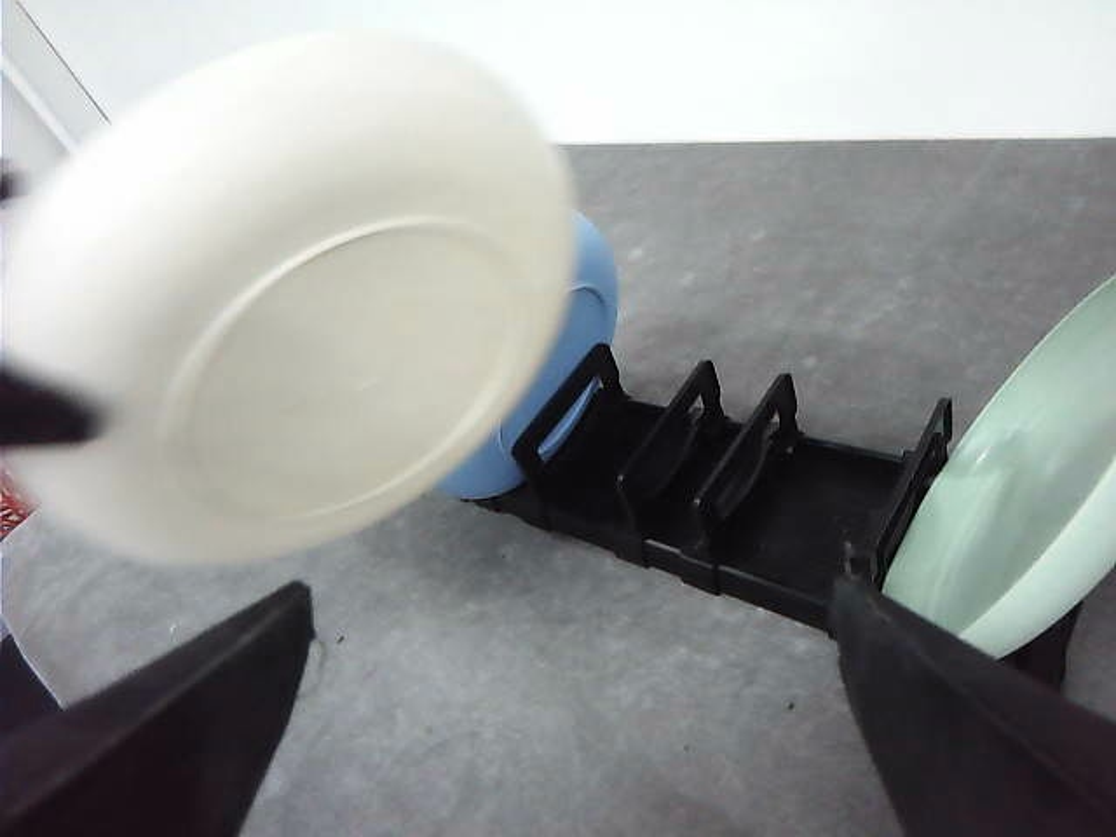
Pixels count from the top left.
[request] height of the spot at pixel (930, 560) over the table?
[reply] 2.2 centimetres.
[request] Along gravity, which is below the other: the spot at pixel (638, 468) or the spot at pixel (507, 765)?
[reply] The spot at pixel (507, 765).
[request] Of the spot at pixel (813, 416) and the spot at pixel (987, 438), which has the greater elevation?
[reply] The spot at pixel (987, 438).
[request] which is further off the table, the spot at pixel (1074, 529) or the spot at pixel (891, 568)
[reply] The spot at pixel (1074, 529).
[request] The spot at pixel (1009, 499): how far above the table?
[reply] 3.1 centimetres.
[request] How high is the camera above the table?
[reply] 38.4 centimetres.
